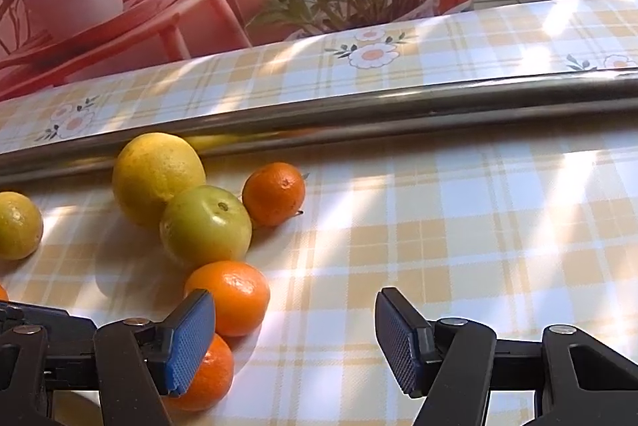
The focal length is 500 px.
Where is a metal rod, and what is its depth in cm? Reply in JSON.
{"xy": [633, 89], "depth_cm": 24.7}
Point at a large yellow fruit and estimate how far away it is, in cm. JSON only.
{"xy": [155, 168], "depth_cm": 26.6}
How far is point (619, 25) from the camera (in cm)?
33.0
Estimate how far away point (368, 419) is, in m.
0.19
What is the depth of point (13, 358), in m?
0.08
